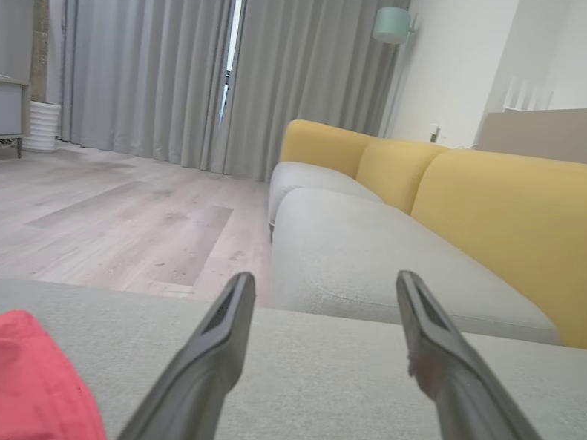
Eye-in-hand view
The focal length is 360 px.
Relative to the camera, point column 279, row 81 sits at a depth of 3.50 m.
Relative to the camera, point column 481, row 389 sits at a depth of 0.06 m.
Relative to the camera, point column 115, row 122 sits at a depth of 3.48 m.
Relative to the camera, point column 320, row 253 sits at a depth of 0.78 m.
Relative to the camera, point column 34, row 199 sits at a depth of 1.81 m.
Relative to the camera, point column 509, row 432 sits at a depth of 0.05 m.
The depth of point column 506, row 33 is 1.78 m.
